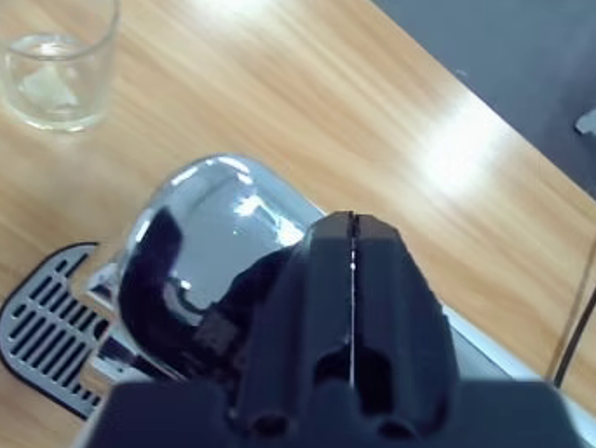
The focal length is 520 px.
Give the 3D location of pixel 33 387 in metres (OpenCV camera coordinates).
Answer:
(-0.134, 0.084, 0.267)

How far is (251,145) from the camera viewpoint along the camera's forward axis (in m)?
0.386

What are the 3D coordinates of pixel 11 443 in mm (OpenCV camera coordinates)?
(-152, 117, 276)

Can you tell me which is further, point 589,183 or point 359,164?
point 589,183

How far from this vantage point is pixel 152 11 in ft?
1.288

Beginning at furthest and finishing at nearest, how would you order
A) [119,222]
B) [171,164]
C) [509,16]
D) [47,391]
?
1. [509,16]
2. [171,164]
3. [119,222]
4. [47,391]

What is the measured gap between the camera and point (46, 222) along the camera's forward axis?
0.320 meters

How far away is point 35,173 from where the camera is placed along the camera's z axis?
328mm

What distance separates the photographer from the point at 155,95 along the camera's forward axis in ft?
1.221

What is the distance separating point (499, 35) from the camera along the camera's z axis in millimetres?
1702

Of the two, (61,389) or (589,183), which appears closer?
(61,389)

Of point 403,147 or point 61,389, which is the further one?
point 403,147

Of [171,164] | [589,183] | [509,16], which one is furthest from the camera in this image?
[509,16]

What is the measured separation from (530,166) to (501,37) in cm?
141.8

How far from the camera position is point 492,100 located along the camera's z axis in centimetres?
159.3

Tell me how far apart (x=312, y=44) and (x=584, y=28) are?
6.259 feet

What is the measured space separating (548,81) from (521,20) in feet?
0.773

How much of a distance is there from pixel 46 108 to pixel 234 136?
12.1cm

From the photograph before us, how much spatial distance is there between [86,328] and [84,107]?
13.2cm

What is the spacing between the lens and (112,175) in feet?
1.127

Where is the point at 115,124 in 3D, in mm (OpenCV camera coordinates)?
(-120, -65, 355)

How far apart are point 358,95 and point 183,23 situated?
0.473 feet

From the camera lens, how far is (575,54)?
72.39 inches
